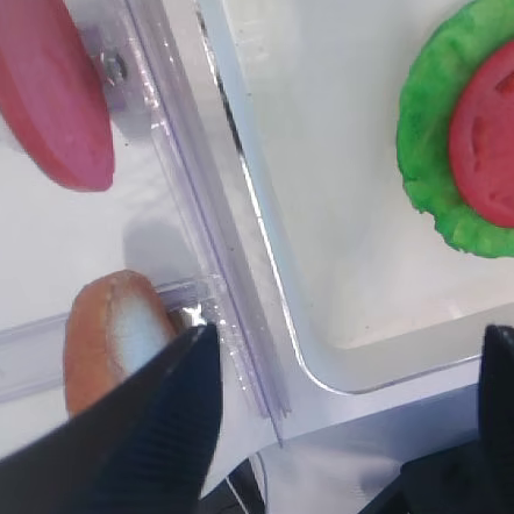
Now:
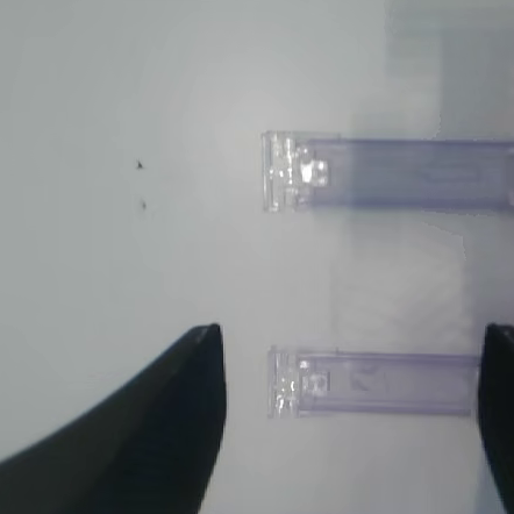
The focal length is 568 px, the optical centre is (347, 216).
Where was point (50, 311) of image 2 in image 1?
out of view
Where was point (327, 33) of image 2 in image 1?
out of view
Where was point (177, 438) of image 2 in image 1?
on the gripper
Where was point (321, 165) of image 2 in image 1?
out of view
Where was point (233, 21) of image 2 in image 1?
out of view
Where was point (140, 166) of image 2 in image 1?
out of view
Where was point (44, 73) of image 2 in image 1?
out of view
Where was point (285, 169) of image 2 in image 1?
out of view
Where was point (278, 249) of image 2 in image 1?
out of view
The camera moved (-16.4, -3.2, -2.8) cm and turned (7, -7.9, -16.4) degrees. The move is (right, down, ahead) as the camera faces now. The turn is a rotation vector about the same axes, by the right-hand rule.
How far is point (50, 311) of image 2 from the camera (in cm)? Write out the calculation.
Same point in image 1: out of view, so can't triangulate
Depth: about 30.0 cm
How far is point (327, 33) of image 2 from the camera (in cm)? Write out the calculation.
Same point in image 1: out of view, so can't triangulate
Depth: about 26.5 cm
